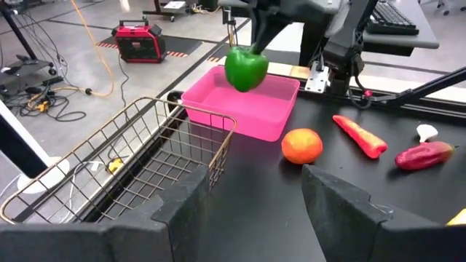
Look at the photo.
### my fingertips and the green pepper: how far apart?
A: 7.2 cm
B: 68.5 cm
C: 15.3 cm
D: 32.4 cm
D

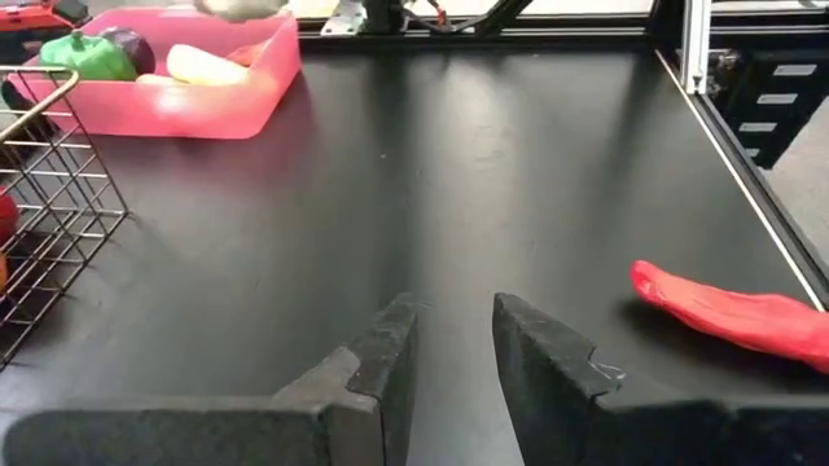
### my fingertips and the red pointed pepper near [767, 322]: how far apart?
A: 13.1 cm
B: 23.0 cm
B

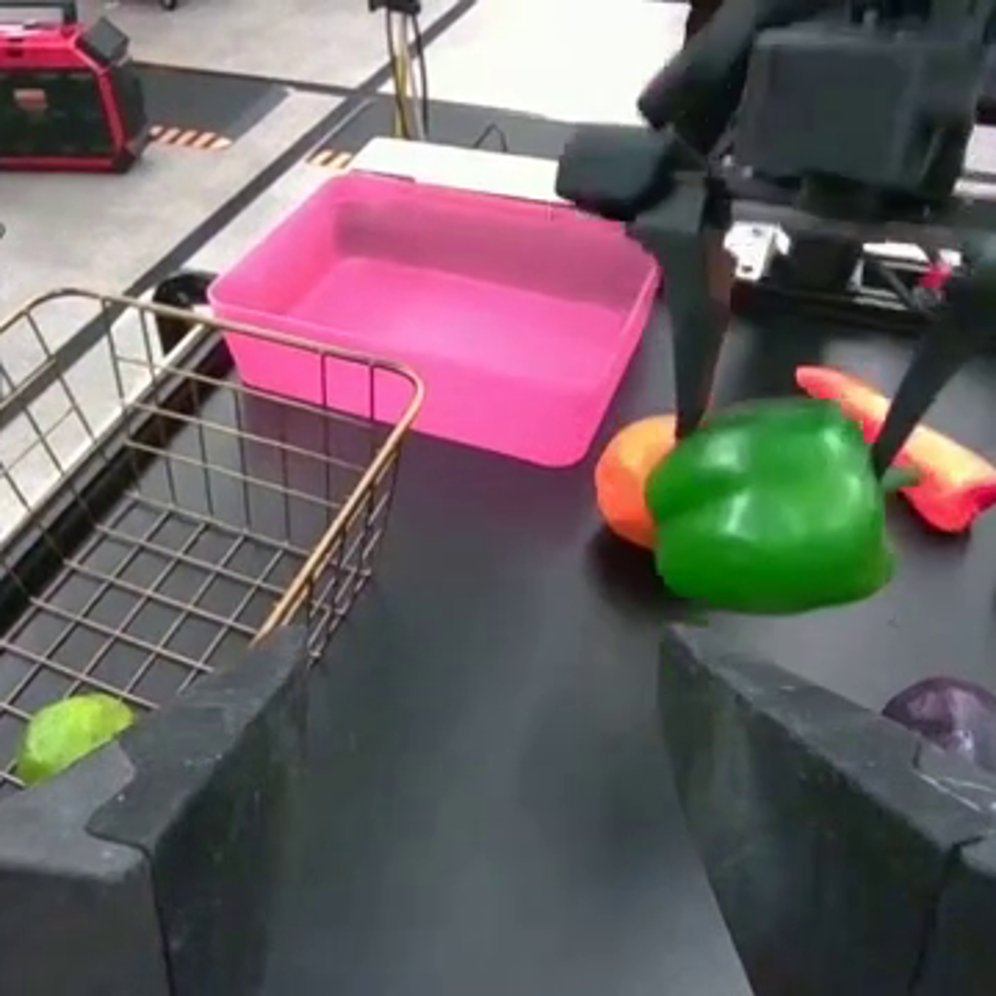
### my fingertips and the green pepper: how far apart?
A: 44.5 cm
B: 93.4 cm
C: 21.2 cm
C

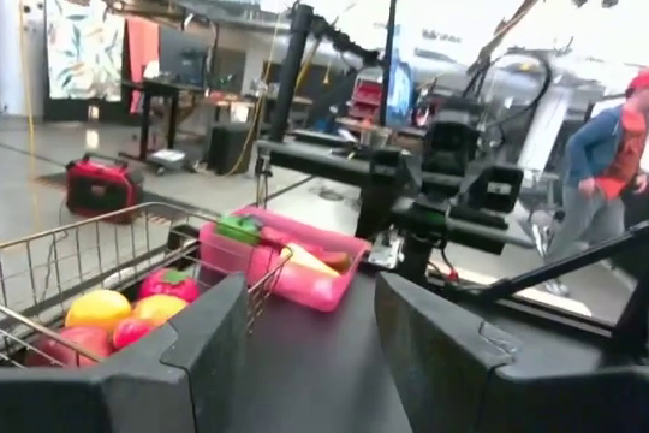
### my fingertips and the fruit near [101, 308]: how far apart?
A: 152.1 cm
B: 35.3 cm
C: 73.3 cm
B

